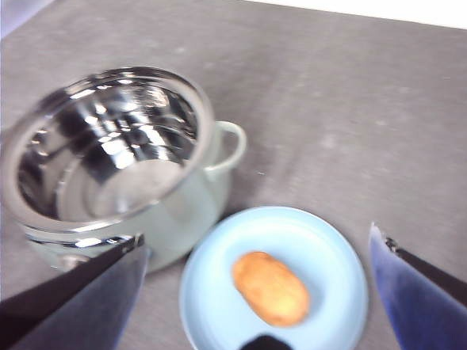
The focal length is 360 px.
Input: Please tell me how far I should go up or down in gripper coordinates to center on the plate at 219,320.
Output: Down: 8.6 inches
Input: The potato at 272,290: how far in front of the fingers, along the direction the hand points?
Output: 6.8 inches
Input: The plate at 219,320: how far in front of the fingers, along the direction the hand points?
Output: 7.6 inches
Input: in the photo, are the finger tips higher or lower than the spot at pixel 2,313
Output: Higher
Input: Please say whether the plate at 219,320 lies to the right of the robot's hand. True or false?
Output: False
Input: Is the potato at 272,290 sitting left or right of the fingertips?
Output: Right
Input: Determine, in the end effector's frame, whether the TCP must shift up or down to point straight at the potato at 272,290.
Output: Down
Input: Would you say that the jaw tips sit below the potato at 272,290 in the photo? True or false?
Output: False
